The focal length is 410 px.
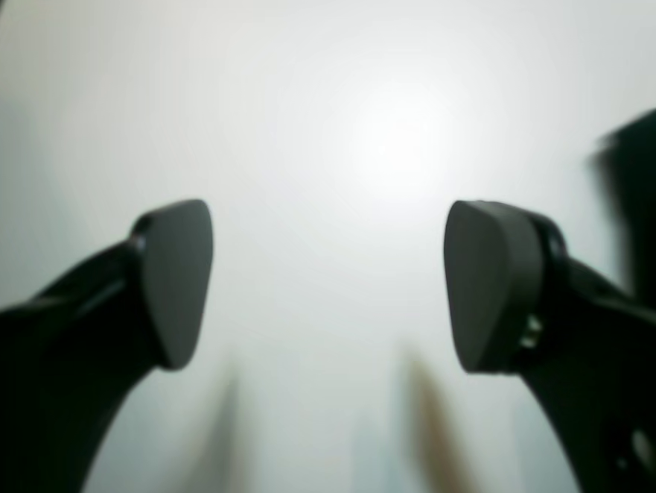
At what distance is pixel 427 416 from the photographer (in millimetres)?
182

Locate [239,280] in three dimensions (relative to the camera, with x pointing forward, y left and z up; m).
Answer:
(0.217, 0.047, -0.018)

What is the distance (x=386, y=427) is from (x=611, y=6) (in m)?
0.231

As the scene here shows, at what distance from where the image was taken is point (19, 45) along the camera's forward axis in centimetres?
28.0

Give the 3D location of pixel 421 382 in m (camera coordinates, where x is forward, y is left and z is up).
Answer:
(0.186, -0.043, -0.063)

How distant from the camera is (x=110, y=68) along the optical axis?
0.264 m

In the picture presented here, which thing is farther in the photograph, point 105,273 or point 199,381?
point 199,381

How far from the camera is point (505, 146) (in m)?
0.197

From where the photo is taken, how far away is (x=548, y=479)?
0.166 m

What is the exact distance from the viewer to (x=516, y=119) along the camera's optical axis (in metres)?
0.198

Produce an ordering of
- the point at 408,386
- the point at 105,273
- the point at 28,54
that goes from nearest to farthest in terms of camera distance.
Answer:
the point at 105,273, the point at 408,386, the point at 28,54

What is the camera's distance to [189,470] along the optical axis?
0.201m

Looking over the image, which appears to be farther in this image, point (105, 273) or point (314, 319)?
point (314, 319)

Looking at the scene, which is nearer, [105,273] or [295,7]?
[105,273]

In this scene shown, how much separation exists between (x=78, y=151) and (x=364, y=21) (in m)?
0.192

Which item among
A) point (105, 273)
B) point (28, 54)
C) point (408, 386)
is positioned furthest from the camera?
point (28, 54)

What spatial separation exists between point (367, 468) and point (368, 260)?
0.318ft

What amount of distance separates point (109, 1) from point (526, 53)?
0.871 ft

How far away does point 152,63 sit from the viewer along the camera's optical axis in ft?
0.845

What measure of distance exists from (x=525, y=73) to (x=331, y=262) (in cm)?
13.5

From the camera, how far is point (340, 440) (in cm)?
19.0

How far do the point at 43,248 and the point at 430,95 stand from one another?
244mm

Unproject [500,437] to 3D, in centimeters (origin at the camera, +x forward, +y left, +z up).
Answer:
(17.4, -7.6, -8.3)
